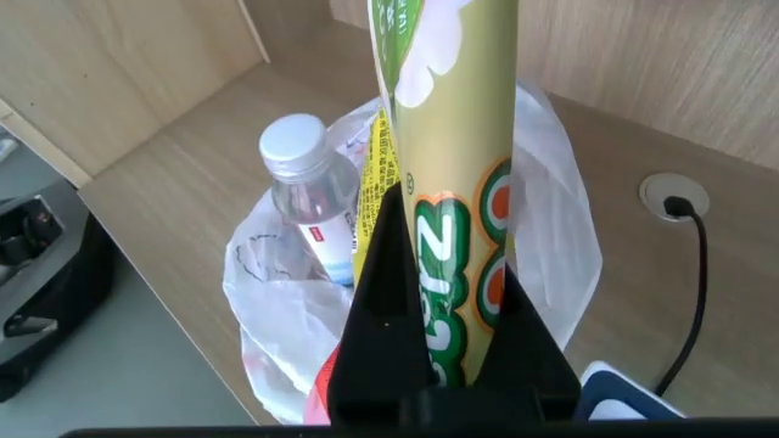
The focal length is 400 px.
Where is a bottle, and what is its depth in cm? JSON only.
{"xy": [314, 189], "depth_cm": 21.5}
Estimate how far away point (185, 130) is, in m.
0.534
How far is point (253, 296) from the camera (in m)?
0.289
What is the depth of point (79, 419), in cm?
102.7
